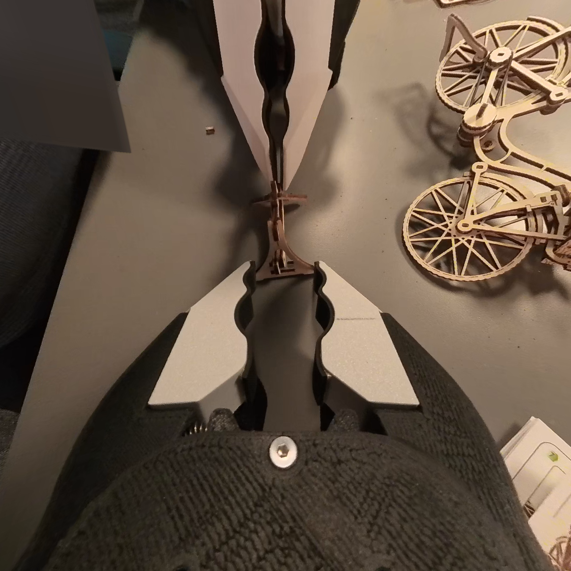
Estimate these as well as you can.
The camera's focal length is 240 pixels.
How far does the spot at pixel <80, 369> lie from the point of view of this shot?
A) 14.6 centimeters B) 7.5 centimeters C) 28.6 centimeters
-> A) 14.6 centimeters
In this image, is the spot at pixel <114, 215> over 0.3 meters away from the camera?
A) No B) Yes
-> A) No
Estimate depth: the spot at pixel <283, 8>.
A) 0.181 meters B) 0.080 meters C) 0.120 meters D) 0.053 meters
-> C) 0.120 meters
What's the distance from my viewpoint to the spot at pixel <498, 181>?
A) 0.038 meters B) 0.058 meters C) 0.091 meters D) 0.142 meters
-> D) 0.142 meters
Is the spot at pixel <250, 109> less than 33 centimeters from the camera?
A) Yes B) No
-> A) Yes
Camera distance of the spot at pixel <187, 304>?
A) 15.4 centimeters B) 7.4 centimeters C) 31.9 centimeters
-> A) 15.4 centimeters
